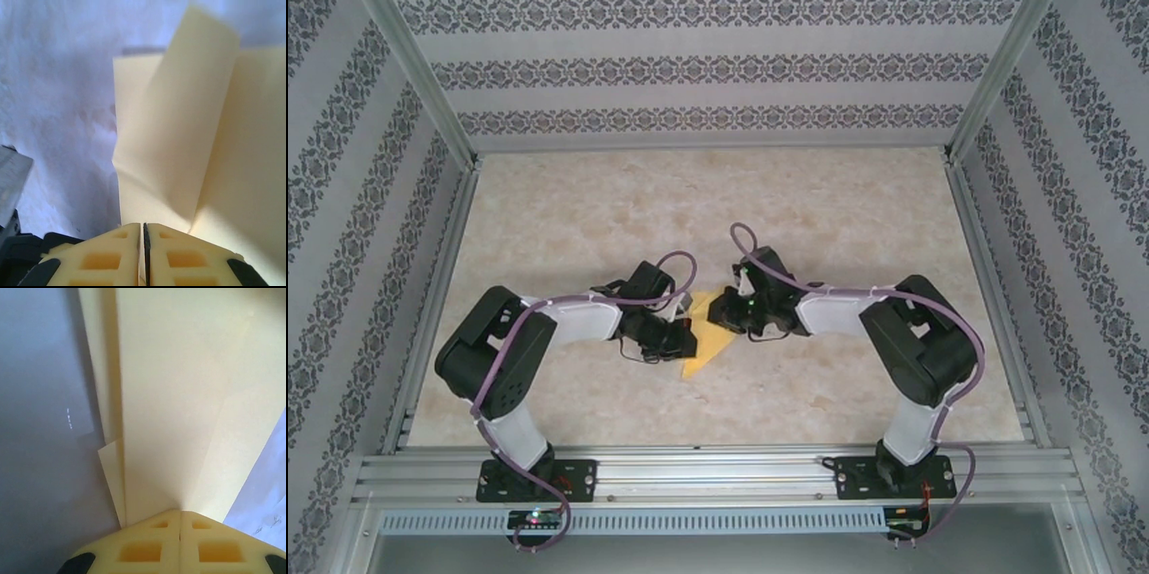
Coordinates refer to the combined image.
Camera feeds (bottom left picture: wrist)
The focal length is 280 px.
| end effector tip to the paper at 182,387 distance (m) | 0.05 |
